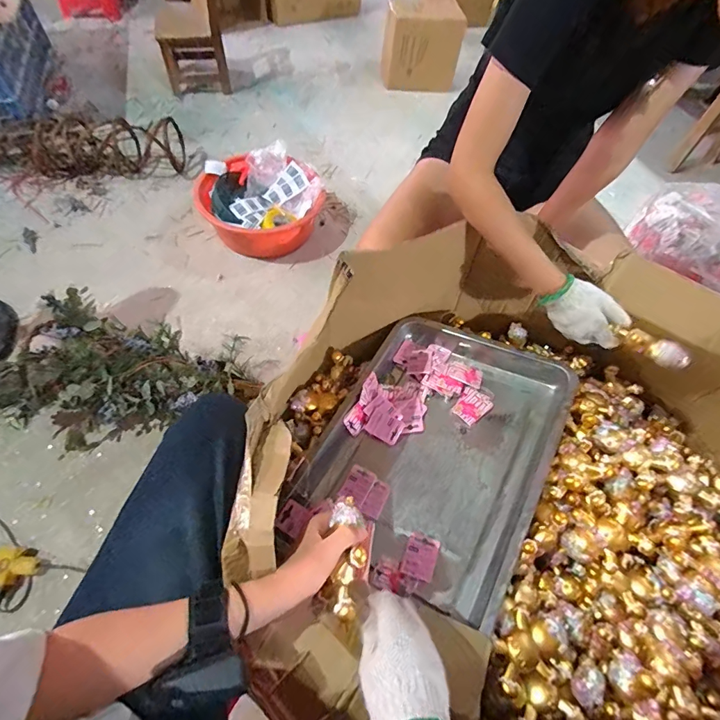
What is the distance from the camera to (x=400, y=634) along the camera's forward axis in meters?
0.376

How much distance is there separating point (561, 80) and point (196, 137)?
5.417 ft

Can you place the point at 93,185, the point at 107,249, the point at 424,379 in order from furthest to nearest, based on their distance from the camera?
the point at 93,185 > the point at 107,249 > the point at 424,379

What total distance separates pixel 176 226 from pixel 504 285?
3.953 ft

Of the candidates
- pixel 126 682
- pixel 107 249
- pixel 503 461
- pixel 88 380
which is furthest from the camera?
pixel 107 249

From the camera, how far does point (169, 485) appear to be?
49.0 centimetres

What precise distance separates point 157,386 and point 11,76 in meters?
1.669

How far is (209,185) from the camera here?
1395 mm

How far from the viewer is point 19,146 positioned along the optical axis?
1.672 meters

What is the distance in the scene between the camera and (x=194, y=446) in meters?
0.512

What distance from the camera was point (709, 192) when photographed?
45.99 inches

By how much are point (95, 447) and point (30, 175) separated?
4.252 ft

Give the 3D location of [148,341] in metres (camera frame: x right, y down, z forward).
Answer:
(-0.550, -0.048, 1.066)

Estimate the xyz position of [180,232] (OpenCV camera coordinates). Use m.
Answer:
(-0.643, -0.456, 1.467)

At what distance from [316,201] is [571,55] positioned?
0.949 m

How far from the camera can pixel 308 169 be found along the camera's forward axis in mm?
1482

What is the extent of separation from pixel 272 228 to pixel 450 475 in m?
1.021

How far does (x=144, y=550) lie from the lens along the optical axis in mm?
443

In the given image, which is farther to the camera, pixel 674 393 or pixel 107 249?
pixel 107 249

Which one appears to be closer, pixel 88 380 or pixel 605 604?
pixel 605 604

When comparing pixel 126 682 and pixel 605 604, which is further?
pixel 605 604

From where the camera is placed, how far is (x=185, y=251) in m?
1.452

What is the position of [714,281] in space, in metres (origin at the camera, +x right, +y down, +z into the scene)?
(0.938, -0.209, 1.083)
